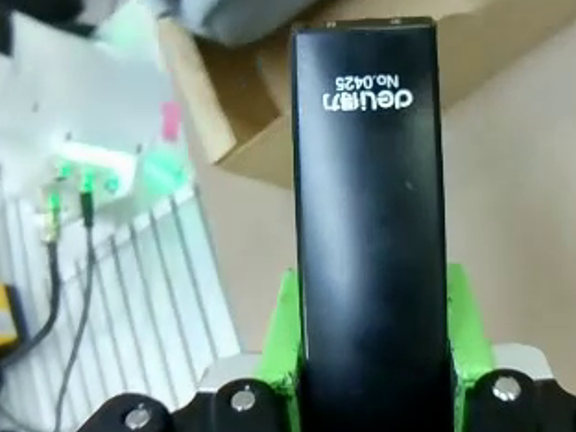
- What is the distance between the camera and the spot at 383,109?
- Seen from the camera, the spot at 383,109 lies at a depth of 0.120 metres.
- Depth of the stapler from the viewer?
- The camera sees the stapler at a depth of 0.122 metres.
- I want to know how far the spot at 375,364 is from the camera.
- The spot at 375,364 is at a depth of 0.123 metres.
